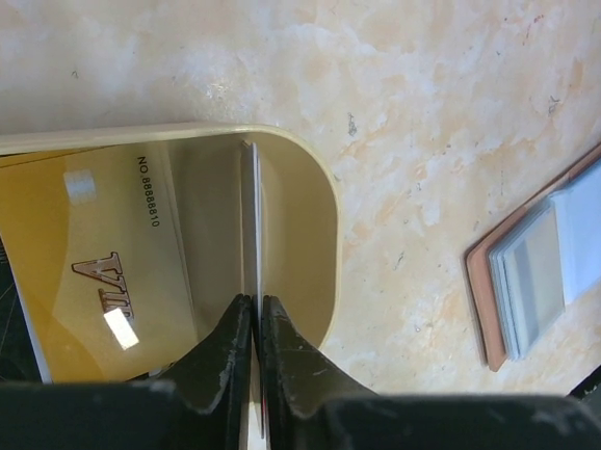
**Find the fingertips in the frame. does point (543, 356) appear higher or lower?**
lower

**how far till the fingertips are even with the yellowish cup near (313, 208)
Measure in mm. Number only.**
32

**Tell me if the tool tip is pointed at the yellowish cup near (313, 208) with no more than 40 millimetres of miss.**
yes

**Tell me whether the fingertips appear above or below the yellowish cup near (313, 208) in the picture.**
below

